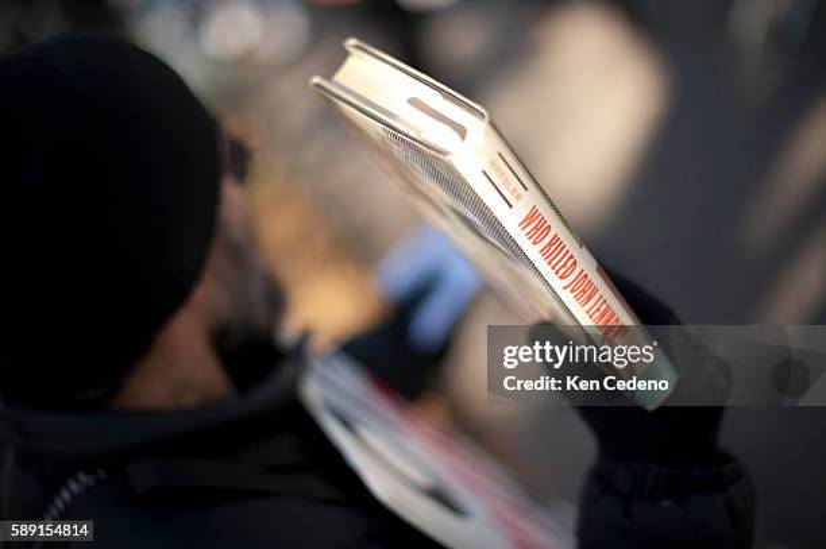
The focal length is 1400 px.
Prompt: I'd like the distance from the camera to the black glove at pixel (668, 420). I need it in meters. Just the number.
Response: 0.858

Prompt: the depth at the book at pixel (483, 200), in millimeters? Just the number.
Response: 679

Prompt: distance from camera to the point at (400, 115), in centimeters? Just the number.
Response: 69.9

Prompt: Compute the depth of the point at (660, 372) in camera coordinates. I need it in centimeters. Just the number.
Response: 79.3

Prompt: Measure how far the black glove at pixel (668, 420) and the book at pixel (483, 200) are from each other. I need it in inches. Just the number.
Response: 9.8

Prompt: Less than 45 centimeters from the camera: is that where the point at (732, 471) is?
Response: No.

